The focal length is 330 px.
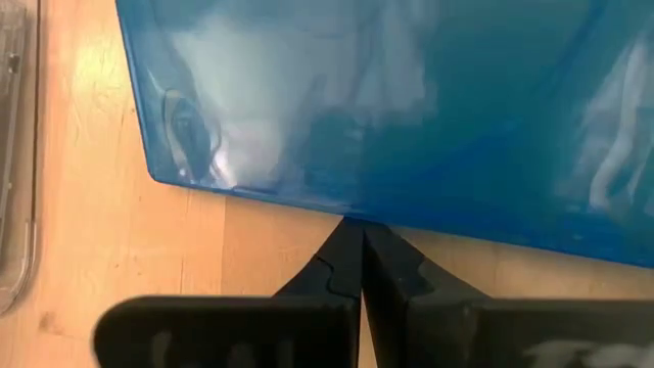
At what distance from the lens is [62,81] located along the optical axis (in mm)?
143

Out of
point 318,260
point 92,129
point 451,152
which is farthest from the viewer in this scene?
point 92,129

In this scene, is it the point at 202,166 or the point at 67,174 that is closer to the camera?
the point at 202,166

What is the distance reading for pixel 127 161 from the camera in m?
0.13

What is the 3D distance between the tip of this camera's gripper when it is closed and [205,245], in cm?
5.2

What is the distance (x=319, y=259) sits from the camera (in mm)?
75

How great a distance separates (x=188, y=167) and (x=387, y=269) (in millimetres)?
78

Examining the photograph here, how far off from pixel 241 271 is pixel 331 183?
43 millimetres

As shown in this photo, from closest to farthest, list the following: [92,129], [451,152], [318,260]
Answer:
1. [318,260]
2. [451,152]
3. [92,129]

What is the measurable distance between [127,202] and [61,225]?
0.115ft

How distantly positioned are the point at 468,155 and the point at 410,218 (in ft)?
0.08

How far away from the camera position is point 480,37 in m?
0.10

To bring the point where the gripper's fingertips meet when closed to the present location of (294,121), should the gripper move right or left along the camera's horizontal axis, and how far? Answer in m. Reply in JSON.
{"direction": "left", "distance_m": 0.021}

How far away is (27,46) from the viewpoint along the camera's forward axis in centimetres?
15.3

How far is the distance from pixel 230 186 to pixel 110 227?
5.5cm

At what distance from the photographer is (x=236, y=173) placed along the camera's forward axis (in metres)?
0.11

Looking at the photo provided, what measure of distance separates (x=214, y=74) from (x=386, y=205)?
0.238 ft

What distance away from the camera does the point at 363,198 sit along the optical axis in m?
0.10

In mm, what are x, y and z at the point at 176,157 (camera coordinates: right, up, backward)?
(-52, 8, -114)

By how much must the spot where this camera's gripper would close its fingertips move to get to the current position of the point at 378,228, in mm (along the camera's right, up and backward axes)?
(5, 5, 14)

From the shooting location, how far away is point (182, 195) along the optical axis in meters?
0.12

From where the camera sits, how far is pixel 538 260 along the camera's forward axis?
101mm

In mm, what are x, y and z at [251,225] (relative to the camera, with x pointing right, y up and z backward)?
(-25, -15, -110)

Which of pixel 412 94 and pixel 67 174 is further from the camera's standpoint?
pixel 67 174

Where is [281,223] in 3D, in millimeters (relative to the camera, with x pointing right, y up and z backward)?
(-14, -14, -109)

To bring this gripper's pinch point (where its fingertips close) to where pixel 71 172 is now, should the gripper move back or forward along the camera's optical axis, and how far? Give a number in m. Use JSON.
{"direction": "forward", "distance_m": 0.026}

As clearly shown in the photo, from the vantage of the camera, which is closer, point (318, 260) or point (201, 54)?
point (318, 260)
